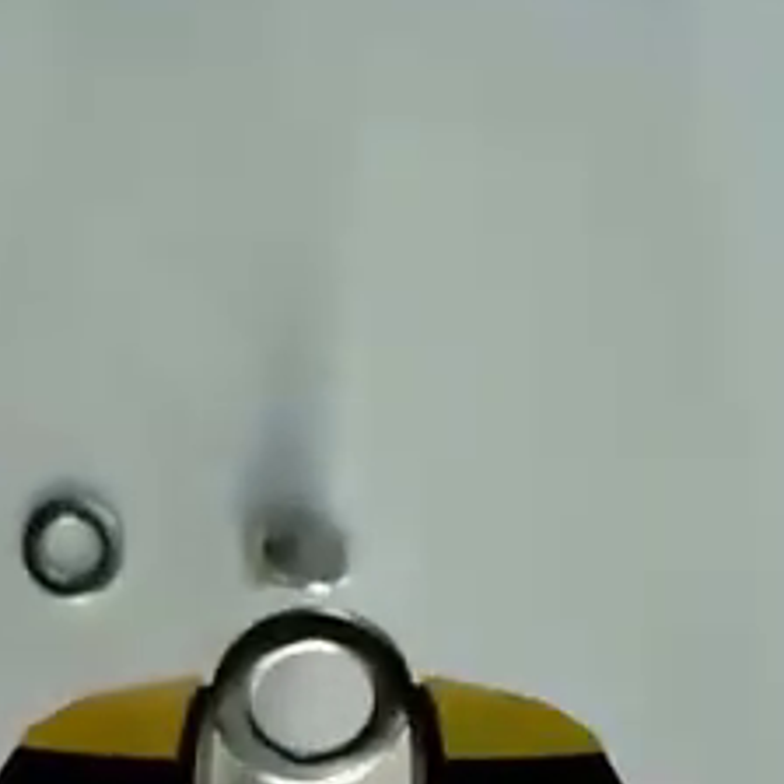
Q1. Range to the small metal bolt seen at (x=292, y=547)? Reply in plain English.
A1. 25.3 cm from the camera.

